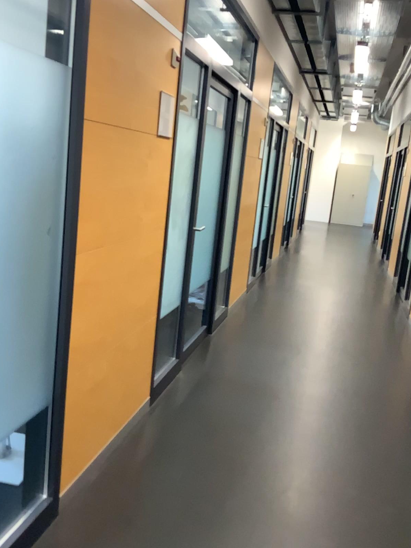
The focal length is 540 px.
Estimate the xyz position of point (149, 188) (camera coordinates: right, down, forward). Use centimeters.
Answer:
(-28, -43, 274)

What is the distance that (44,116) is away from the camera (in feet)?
5.85

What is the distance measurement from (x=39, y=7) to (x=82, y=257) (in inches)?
35.1

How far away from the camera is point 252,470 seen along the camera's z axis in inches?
106

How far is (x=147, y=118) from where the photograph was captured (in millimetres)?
2548

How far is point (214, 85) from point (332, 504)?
289cm

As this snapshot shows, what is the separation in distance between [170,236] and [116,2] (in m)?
1.51

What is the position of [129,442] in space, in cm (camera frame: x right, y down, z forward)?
(-39, 87, 285)

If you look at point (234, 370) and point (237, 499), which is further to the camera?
point (234, 370)

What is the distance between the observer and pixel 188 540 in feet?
7.12

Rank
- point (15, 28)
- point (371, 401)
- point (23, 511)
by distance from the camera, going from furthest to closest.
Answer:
point (371, 401) > point (23, 511) > point (15, 28)

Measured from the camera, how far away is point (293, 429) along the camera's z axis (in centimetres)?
316

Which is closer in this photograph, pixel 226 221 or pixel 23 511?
pixel 23 511

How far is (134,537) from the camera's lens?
2155 mm

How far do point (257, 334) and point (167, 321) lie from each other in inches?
60.5

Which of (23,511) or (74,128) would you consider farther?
(23,511)

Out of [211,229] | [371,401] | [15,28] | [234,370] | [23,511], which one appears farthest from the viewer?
[211,229]

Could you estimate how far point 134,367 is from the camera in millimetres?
2887

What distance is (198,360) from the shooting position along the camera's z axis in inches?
160

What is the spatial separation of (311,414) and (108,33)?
2452mm

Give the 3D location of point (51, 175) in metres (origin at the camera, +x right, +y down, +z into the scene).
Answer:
(-0.53, -0.34, 1.88)

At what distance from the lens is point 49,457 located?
217cm

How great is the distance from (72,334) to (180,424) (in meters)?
1.18
